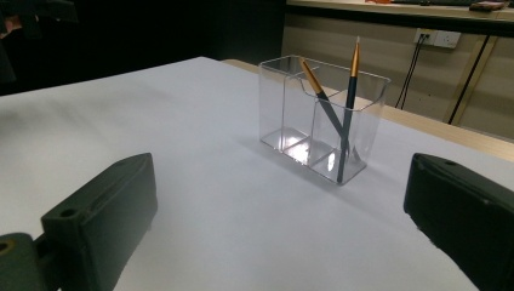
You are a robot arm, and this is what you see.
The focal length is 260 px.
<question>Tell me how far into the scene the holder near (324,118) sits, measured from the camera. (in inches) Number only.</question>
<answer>10.1</answer>
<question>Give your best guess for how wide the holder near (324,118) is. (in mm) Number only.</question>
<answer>133</answer>
